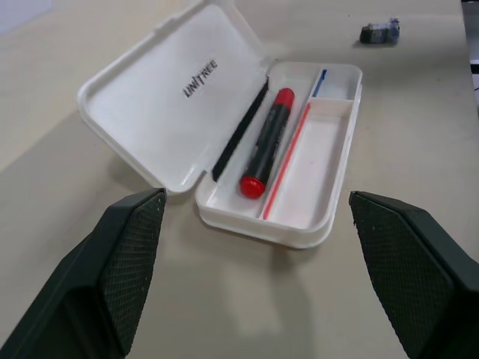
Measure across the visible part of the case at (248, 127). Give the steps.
Real size ≈ 16.0 cm
Edge pixels: (119, 58), (343, 178)
Apparent size = √((343 - 119)² + (178 - 58)²) = 254 px
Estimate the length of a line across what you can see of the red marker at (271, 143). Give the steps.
Real size ≈ 1.6 cm
Edge pixels: (258, 139), (279, 146)
Apparent size = √((279 - 258)² + (146 - 139)²) = 22 px
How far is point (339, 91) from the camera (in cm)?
26.5
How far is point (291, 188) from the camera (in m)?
0.207
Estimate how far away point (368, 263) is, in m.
0.090
